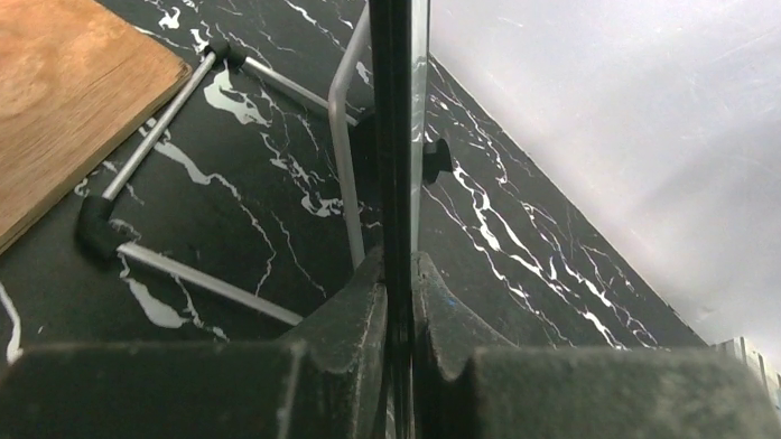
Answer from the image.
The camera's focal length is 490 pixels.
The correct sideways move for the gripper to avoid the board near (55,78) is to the right.
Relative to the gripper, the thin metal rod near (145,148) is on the left.
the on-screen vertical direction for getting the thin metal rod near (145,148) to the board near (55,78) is up
